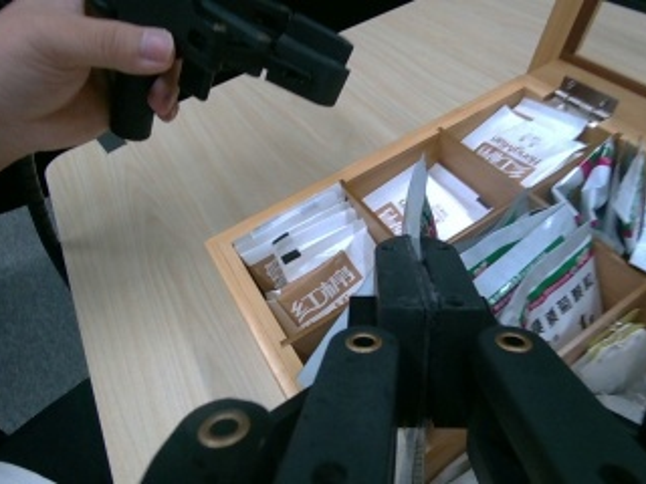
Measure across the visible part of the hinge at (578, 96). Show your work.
True size ≈ 3.7 cm
Opposite edges: (559, 87), (613, 114)
Apparent size = √((613 − 559)² + (114 − 87)²) = 60 px
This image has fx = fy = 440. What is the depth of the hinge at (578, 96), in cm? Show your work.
Distance from the camera = focal length × true size / apparent size = 440 × 3.7 / 60 = 27.1 cm
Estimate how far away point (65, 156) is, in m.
0.431
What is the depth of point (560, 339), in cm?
18.9
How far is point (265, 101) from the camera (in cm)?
44.5
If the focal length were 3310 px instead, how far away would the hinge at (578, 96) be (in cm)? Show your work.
Distance from the camera = focal length × true size / apparent size = 3310 × 3.7 / 60 = 204.1 cm
